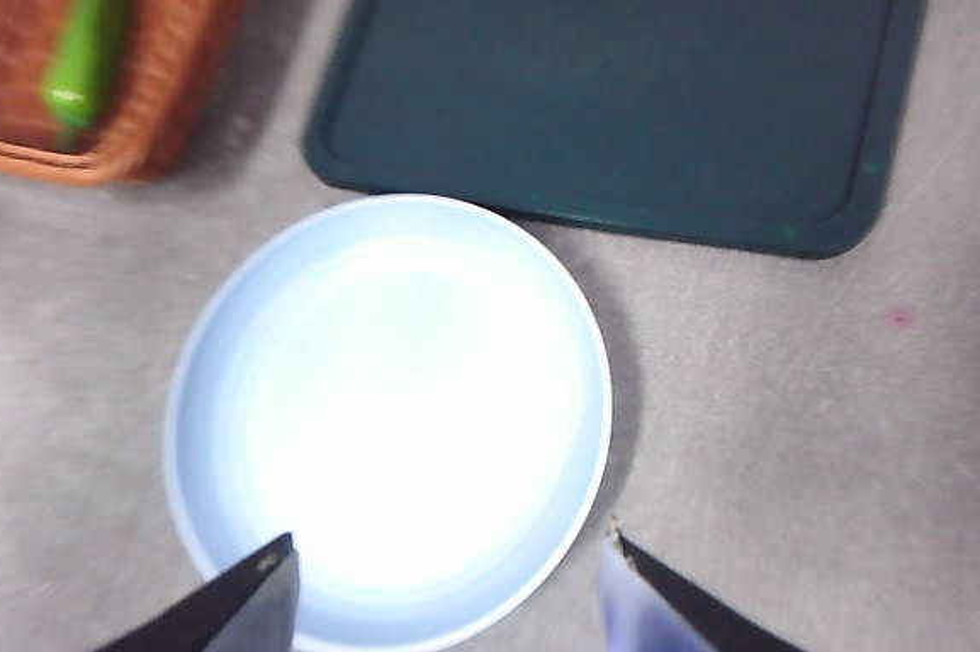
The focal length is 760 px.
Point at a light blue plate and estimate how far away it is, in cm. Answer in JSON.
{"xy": [386, 418], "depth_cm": 34.4}
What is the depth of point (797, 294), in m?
0.31
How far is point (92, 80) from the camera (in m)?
0.40
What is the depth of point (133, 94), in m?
0.42
